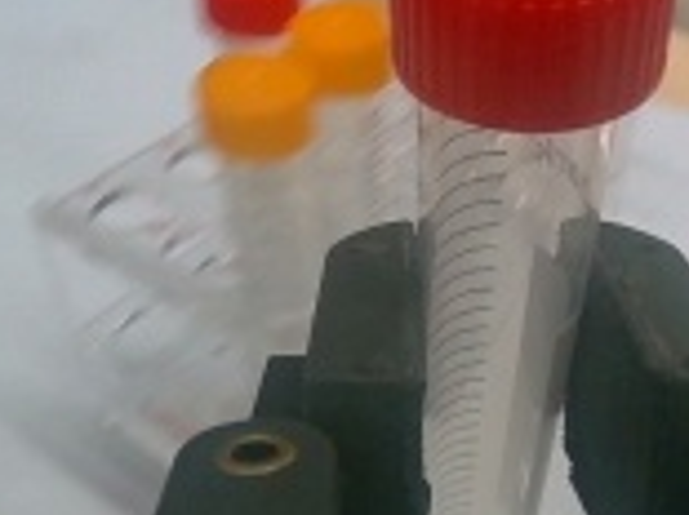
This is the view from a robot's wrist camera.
The spot at (326,179) sits 18.9 centimetres from the camera.
From the viewpoint of this photo, the spot at (348,215) is 20.1 centimetres away.
Comparing the spot at (460,259) and the spot at (104,135), the more distant object is the spot at (104,135).
In the depth comparison of the spot at (202,259) and the spot at (615,512), the closer one is the spot at (615,512).
As the crow flies, the spot at (615,512) to the spot at (348,215) is 12.5 centimetres.
